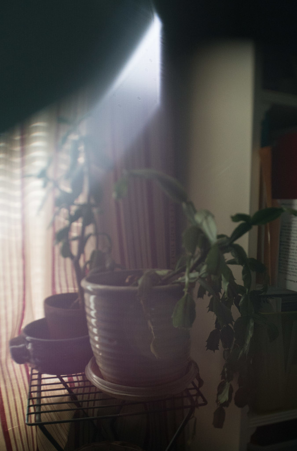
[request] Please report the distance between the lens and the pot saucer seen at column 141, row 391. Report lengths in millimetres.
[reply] 647 mm
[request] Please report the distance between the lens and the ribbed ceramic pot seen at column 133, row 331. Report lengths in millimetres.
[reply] 636 mm
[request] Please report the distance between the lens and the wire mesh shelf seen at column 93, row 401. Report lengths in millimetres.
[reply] 750 mm
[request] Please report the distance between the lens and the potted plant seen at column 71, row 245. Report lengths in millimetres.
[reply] 736 mm
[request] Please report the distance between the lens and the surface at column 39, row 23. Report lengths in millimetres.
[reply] 719 mm
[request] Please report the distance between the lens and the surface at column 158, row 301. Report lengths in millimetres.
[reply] 627 mm
